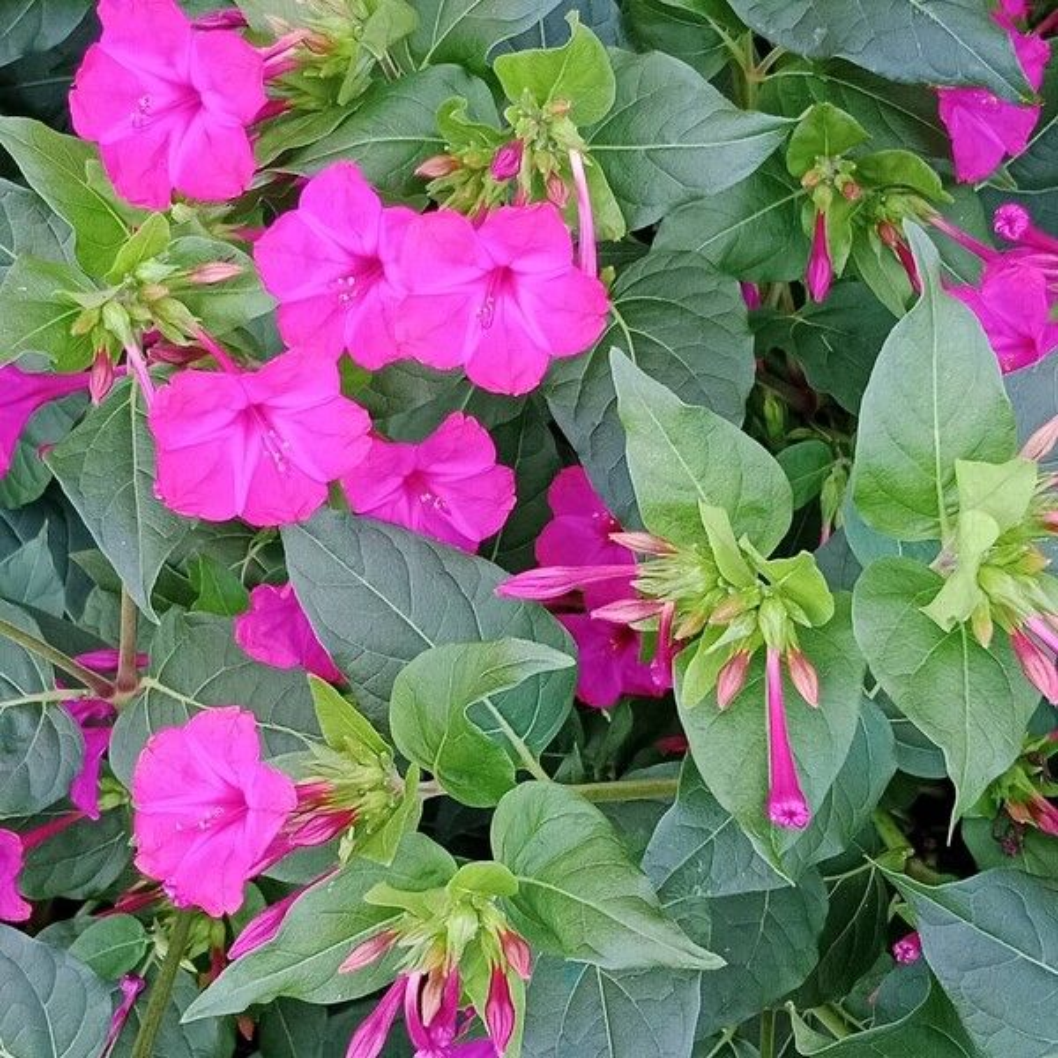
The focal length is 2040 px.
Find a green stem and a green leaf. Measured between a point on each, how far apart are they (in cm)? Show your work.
Green stem: pixel (127, 649), depth ≈ 41.1 cm
Green leaf: pixel (926, 413), depth ≈ 32.8 cm
Offset in the image plane ≈ 15.1 cm
Depth offset = 41.1 − 32.8 = 8.3 cm
Straight-line distance = √(offset in the image plane² + depth offset²) = √(15.1² + 8.3²) = 17.2 cm
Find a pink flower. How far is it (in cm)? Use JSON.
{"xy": [256, 439], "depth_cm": 36.6}
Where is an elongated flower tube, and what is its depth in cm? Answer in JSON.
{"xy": [782, 755], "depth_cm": 32.6}
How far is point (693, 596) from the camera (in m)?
0.34
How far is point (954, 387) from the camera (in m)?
0.33
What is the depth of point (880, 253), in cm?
40.7
